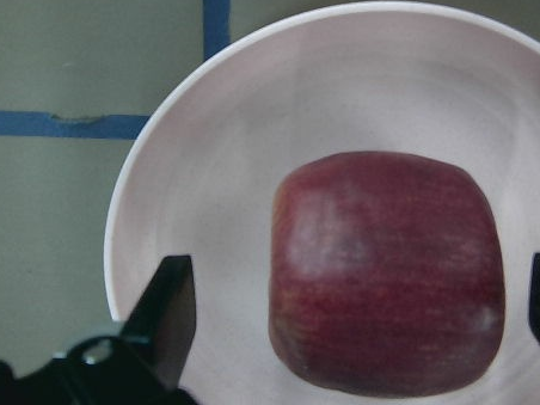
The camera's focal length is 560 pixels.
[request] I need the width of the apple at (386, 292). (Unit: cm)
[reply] 6.3 centimeters
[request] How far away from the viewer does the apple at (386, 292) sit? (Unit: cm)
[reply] 14.2 centimeters
